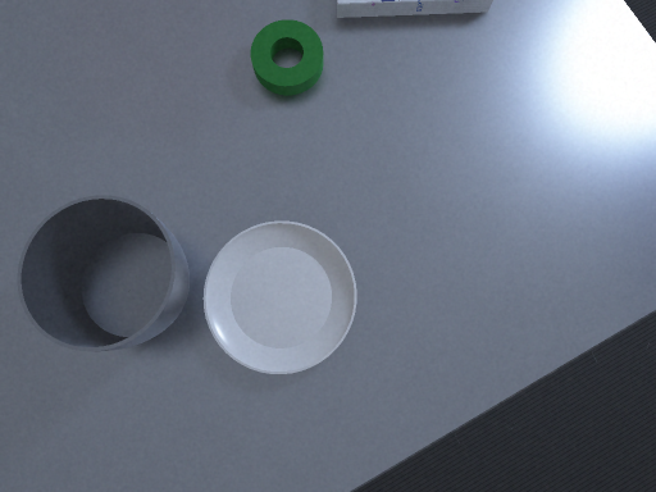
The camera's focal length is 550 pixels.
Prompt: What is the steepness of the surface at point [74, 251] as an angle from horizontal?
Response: 80 degrees

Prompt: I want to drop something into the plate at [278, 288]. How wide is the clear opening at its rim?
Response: 13.2 cm

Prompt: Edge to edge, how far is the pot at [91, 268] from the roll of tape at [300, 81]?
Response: 16.9 cm

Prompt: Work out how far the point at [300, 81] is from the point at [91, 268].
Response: 26.1 cm

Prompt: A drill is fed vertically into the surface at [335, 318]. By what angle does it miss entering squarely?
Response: 24 degrees

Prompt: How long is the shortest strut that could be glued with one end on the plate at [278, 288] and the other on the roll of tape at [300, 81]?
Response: 13.0 cm

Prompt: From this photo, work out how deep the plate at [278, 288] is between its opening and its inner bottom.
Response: 1.1 cm

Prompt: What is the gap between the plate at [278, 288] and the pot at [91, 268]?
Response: 1.3 cm

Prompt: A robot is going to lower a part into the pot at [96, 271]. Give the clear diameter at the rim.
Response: 11.5 cm

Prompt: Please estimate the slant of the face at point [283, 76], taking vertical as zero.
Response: 90 degrees

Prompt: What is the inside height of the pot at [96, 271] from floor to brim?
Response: 8.2 cm

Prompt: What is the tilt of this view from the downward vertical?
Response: 11 degrees

